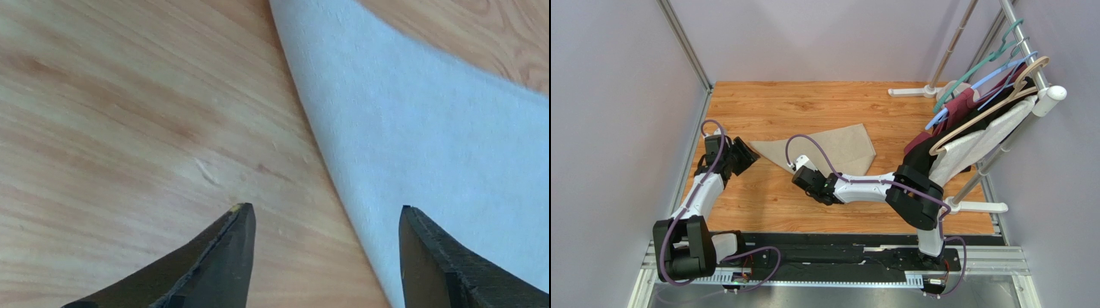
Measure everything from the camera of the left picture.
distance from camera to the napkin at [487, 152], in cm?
About 29.5 centimetres
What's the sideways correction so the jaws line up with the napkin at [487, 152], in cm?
Right by 9.5 centimetres
